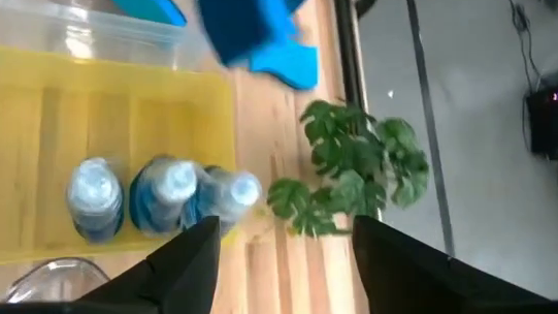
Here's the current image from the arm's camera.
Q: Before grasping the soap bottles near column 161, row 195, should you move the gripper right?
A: no
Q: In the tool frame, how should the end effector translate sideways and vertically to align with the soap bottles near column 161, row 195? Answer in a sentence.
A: Move 3.1 inches left and 1.6 inches down.
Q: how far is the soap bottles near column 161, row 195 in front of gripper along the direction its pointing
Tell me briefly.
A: 4.5 inches from the fingertips.
